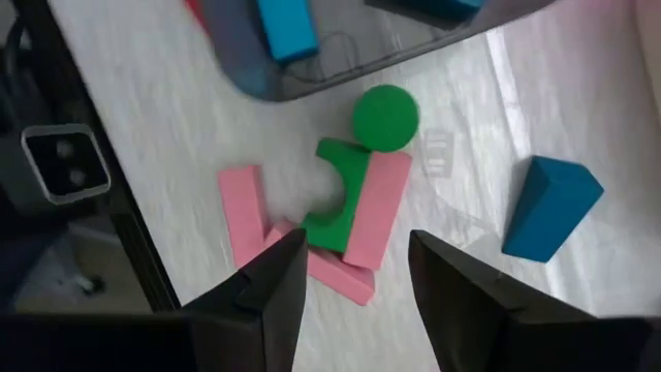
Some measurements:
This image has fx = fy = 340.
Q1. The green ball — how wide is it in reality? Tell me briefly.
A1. 2.8 cm or so.

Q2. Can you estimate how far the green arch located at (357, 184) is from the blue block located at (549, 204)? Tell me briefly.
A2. Estimated: 11.0 cm.

